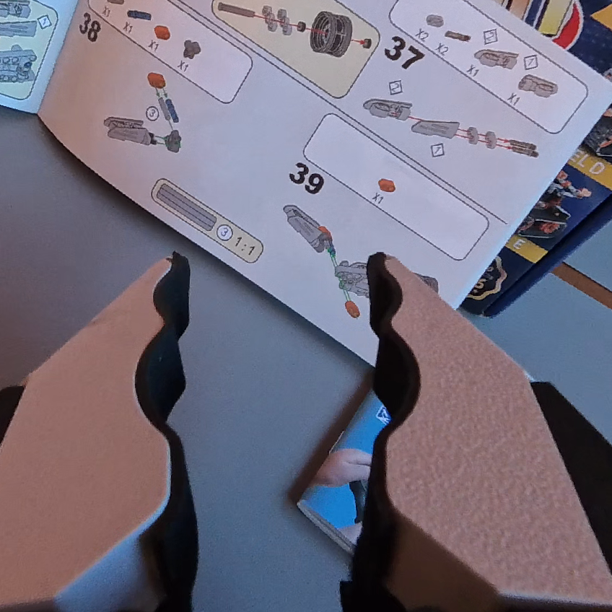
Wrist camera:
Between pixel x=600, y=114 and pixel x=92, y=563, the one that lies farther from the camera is pixel x=600, y=114.
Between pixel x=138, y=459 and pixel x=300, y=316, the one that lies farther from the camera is pixel x=300, y=316.
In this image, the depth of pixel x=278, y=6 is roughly 7.8in.
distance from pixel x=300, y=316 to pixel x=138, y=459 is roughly 6.0in
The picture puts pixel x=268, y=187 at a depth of 8.4in.
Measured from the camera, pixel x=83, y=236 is 8.1in away.
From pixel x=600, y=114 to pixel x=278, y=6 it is 4.6in.
